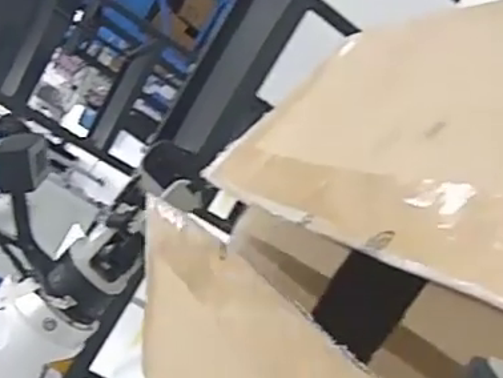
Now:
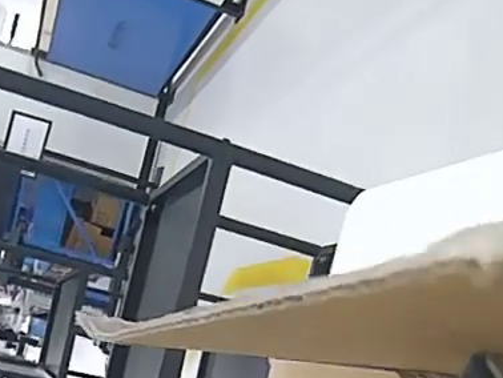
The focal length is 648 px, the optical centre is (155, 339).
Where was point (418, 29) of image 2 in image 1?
out of view
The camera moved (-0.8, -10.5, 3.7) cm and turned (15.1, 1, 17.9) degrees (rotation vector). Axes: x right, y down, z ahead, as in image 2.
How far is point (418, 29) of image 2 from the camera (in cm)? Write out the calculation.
In image 1: out of view, so can't triangulate
Depth by eye ≈ 178.0 cm
